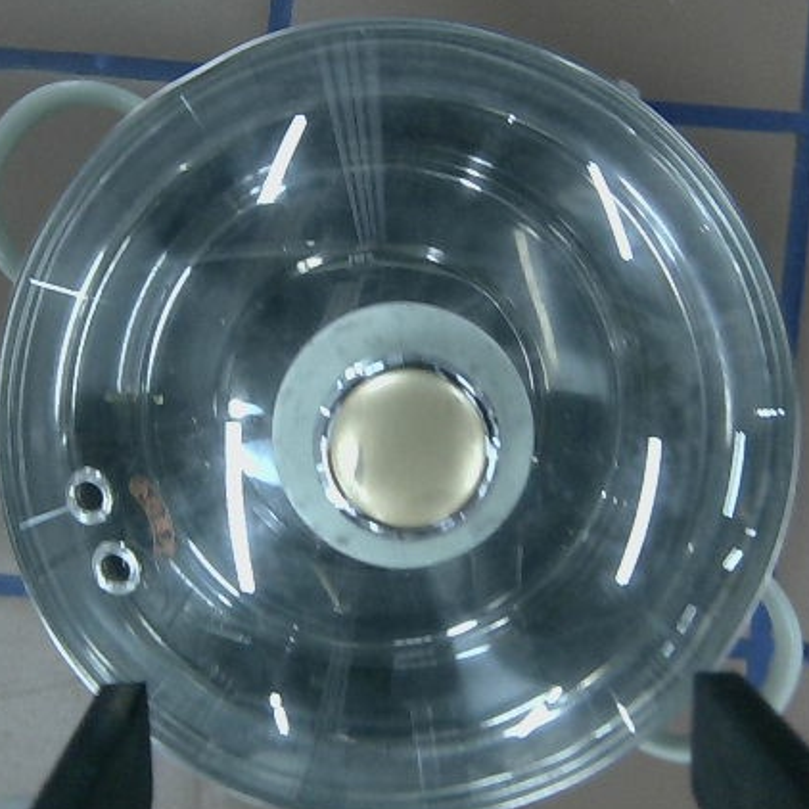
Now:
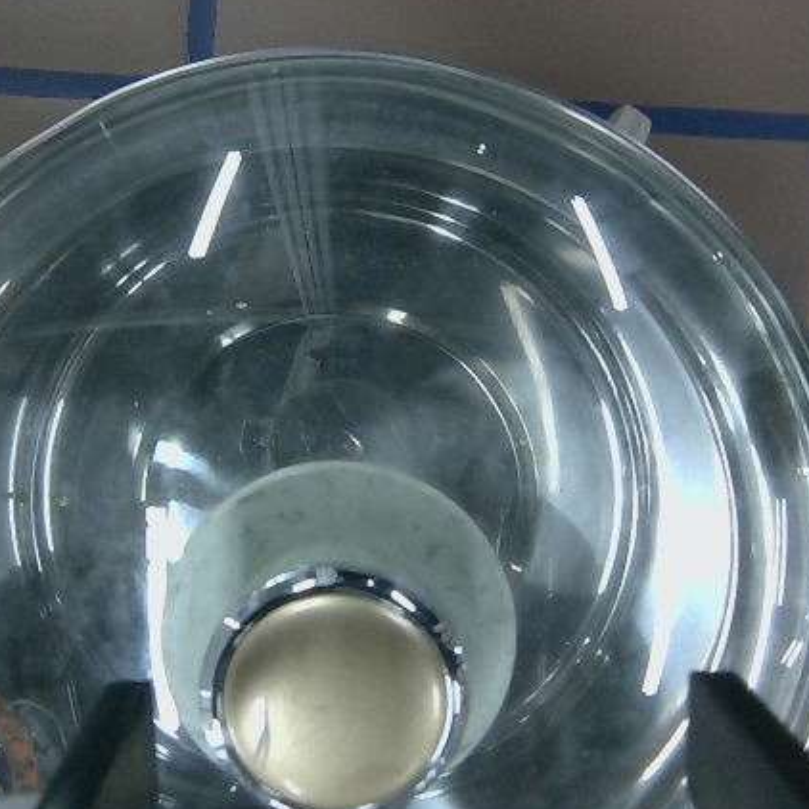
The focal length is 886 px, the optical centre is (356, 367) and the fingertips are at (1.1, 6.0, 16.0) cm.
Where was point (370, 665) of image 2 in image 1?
[431, 416]
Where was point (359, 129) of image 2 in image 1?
[413, 82]
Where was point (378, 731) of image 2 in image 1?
[437, 466]
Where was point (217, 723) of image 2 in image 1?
[323, 466]
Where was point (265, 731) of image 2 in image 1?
[358, 464]
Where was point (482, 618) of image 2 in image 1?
[509, 418]
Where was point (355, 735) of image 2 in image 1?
[421, 468]
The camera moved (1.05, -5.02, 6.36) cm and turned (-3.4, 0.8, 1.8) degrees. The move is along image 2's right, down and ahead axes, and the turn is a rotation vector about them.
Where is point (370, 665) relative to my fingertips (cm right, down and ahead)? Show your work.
In image 1: (431, 416)
Lens distortion: small
Without the rotation = (431, 416) rotated by (3.4, -0.8, -1.8) degrees = (419, 361)
Disparity in y = 361 - 665 = -304 px
Pixels from centre = 361 - 367 = -6 px
Depth = (focal length × move down - pixels from centre × move ahead) / disparity = (886 × (-5.02) - (-6) × 6.36) / (-304) = (-4447.72 - (-38.16)) / (-304) = -4409.56 / (-304) = 14.5 cm
Right of the camera = (x - centre x) × depth / focal length = (370 - 356) × 14.5 / 886 = 0.2 cm
Down from the camera = (y - centre y) × depth / focal length = (665 - 367) × 14.5 / 886 = 4.9 cm
Offset = (right, down, depth) - fingertips = (0.2, 4.9, 14.5) - (1.1, 6.0, 16.0) = (-0.9, -1.1, -1.5) cm
Between the fingers? maybe
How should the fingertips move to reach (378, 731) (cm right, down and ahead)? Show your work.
In image 1: (437, 466)
Lens distortion: small
Without the rotation = (437, 466) rotated by (3.4, -0.8, -1.8) degrees = (426, 411)
Disparity in y = 411 - 731 = -320 px
Pixels from centre = 411 - 367 = 44 px
Depth = (focal length × move down - pixels from centre × move ahead) / disparity = (886 × (-5.02) - 44 × 6.36) / (-320) = (-4447.72 - 279.84) / (-320) = -4727.56 / (-320) = 14.8 cm
Right of the camera = (x - centre x) × depth / focal length = (378 - 356) × 14.8 / 886 = 0.4 cm
Down from the camera = (y - centre y) × depth / focal length = (731 - 367) × 14.8 / 886 = 6.1 cm
Offset = (right, down, depth) - fingertips = (0.4, 6.1, 14.8) - (1.1, 6.0, 16.0) = (-0.7, 0.1, -1.2) cm
Between the fingers? yes
